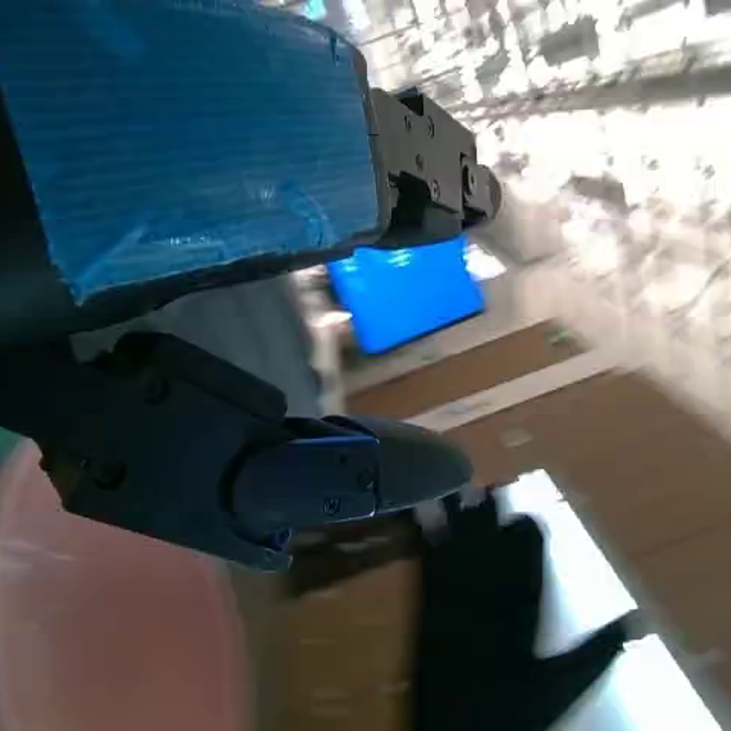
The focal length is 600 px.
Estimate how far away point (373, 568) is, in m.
3.044
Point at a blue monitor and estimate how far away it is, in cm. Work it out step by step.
Location: (402, 296)
Endpoints: (349, 309), (464, 262)
Size in pixels = √((464 − 349)² + (309 − 262)²) = 124 px
Real size ≈ 31.0 cm
Distance from the camera = focal length × real size ÷ size in pixels = 600 × 31.0 ÷ 124 = 150.0 cm
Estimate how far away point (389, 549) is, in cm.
303.9
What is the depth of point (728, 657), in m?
2.213
